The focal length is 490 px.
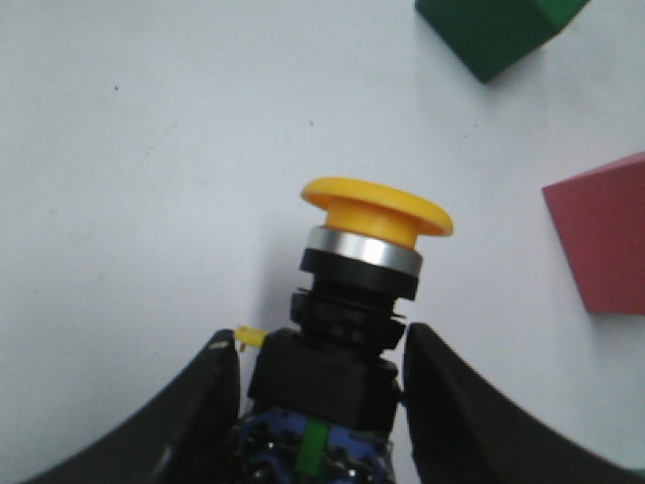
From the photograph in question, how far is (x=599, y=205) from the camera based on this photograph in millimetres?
206

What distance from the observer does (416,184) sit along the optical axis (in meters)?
0.21

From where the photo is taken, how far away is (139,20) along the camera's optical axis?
18.5 cm

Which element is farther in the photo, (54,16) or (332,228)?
(54,16)

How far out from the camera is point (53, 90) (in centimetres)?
17.4

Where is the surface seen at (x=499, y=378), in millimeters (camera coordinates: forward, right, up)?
(211, 76, -63)

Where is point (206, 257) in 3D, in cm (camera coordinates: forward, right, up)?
(18.2, -4.1, -1.0)

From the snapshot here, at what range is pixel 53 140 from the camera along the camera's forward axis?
0.17m

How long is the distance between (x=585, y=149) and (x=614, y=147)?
0.059 feet

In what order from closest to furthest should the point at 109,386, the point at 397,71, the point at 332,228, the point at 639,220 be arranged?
the point at 332,228 < the point at 109,386 < the point at 639,220 < the point at 397,71

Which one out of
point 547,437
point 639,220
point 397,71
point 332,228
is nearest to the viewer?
point 547,437

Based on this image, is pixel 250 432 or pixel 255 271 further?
pixel 255 271

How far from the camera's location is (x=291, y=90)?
19.9 centimetres

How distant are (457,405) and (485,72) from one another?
0.18m

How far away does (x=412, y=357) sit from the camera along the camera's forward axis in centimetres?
11.0

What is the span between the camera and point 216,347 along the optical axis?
0.11m

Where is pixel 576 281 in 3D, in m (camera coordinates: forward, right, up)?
(0.229, 0.118, -0.024)

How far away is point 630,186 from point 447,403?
0.15 meters

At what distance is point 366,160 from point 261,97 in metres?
0.05

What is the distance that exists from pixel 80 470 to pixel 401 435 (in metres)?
0.04

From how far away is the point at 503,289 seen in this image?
217 mm

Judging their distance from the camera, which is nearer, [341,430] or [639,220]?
[341,430]

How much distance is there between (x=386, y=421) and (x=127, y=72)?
6.24 inches
